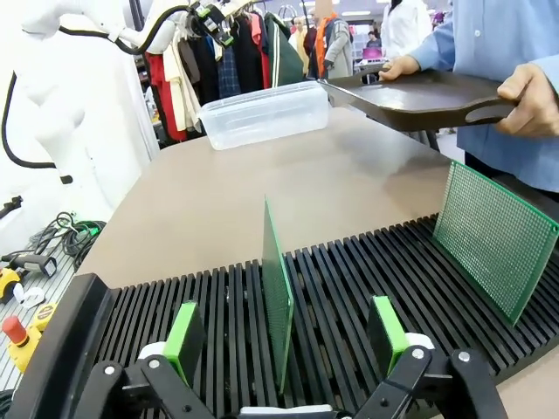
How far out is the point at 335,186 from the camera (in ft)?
1.453

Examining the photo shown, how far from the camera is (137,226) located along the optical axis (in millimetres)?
455

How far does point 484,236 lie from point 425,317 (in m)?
0.076

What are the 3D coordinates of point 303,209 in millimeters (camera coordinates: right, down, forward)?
(30, -9, 401)

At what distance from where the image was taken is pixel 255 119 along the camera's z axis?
0.704 m

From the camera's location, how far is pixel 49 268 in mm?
628

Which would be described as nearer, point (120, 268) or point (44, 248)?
point (120, 268)

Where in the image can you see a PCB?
(277,291)

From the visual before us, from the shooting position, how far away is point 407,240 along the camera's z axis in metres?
0.268

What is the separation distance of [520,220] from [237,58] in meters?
1.857

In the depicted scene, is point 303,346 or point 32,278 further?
point 32,278

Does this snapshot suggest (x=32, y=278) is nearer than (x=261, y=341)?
No

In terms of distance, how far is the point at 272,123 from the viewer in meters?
0.717

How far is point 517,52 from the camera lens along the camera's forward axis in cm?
33.9

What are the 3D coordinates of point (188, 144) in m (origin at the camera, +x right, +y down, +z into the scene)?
(-0.276, -0.216, 0.904)

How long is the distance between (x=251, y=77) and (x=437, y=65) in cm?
139.5

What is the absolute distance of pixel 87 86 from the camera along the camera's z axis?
1.537 metres

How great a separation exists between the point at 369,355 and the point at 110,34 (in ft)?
3.157
